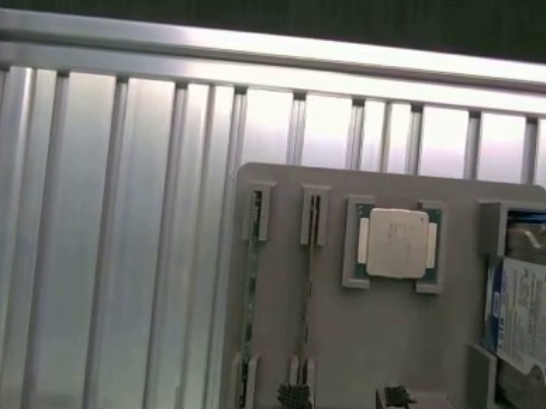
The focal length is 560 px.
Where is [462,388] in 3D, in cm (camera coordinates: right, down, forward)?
(12.4, 12.1, 35.5)

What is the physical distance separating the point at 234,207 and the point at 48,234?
0.124 m

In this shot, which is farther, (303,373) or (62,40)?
(62,40)

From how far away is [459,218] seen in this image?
357 millimetres

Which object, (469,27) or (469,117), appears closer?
(469,117)

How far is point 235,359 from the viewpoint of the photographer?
35.9 cm

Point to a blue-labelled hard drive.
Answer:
(543, 329)

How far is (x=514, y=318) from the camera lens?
0.990 ft

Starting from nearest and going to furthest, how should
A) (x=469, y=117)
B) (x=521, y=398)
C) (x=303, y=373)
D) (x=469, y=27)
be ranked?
(x=521, y=398), (x=303, y=373), (x=469, y=117), (x=469, y=27)

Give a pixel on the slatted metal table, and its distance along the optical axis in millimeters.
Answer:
(96,276), 376 millimeters

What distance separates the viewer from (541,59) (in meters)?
1.193

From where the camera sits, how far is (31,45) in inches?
14.99

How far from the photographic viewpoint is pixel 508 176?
1.190 feet

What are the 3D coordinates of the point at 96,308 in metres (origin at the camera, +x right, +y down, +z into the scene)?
(-0.115, 0.069, 0.375)

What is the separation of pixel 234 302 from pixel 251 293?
15 mm

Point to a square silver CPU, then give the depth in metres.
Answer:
[397,242], 0.346 metres

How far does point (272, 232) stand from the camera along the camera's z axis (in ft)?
1.191

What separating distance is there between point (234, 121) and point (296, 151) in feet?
0.151

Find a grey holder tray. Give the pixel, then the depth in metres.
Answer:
[348, 338], 0.358 metres

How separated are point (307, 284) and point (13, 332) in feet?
0.643

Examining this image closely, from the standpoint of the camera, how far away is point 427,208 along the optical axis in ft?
1.141
